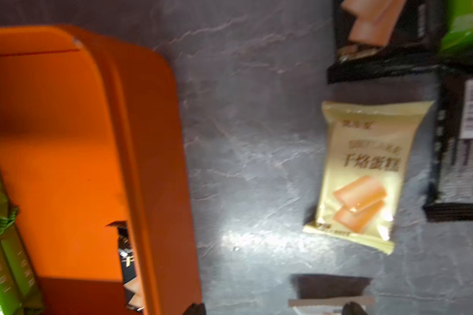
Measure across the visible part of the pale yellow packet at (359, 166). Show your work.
True size ≈ 7.2 cm
Edges: (341, 238), (376, 105)
Size in the image = √((376 - 341)² + (238 - 105)²) = 138 px
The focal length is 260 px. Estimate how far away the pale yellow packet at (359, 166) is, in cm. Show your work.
Depth = focal length · true size / size in the image = 260 · 7.2 / 138 = 13.6 cm
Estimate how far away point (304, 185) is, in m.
0.16
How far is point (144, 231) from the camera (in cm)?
12.2
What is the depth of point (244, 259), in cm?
18.3
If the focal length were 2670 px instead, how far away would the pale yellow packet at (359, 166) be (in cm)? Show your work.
Depth = focal length · true size / size in the image = 2670 · 7.2 / 138 = 139.3 cm
